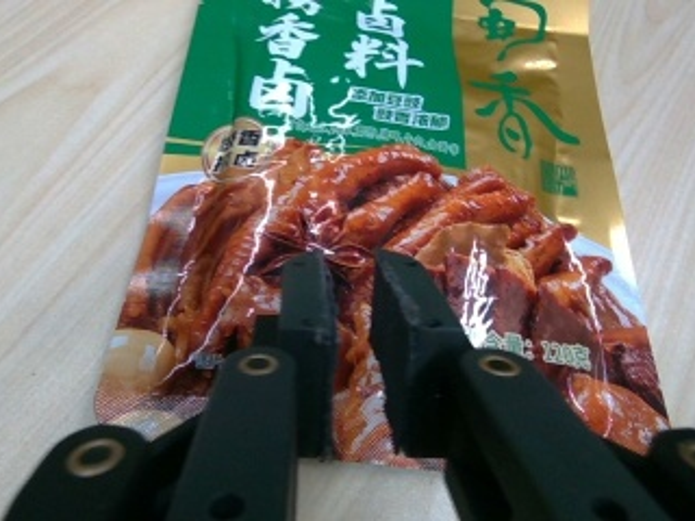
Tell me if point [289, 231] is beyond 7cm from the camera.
Yes

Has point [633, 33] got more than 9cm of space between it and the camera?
Yes

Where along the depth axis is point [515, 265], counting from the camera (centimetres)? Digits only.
15.5

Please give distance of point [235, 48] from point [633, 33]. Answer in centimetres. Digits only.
18.1

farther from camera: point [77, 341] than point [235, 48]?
No

